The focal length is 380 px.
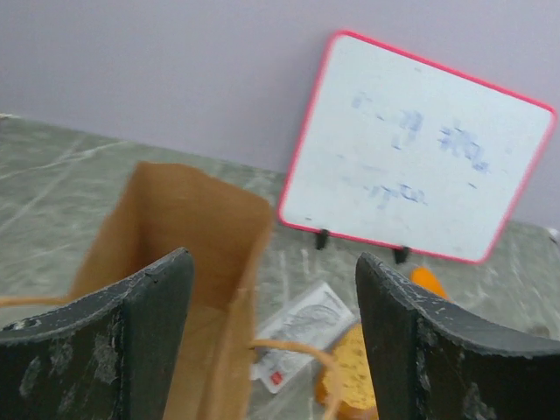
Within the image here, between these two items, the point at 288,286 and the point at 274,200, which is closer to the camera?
the point at 288,286

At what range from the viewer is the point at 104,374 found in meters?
0.078

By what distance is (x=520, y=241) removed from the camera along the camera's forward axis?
31.65 inches

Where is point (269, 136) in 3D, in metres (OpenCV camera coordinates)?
(-0.017, -0.127, 0.658)

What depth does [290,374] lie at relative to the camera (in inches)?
19.78

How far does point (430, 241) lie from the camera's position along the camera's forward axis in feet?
2.181

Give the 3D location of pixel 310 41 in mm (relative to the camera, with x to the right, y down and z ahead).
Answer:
(43, -237, 529)

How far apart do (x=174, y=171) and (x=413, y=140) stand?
407 mm

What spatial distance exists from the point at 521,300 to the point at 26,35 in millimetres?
926

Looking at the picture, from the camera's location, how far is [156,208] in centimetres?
36.0

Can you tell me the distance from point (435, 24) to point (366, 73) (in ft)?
0.361

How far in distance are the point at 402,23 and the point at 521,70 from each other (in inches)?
8.33

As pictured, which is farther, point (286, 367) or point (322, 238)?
point (322, 238)

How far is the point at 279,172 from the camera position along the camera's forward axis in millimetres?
714

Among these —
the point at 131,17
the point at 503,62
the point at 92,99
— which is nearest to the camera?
the point at 131,17

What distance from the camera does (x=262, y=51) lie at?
540 millimetres

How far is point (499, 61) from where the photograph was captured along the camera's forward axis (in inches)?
21.60

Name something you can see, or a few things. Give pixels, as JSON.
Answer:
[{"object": "thin bag handle", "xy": [296, 347]}]
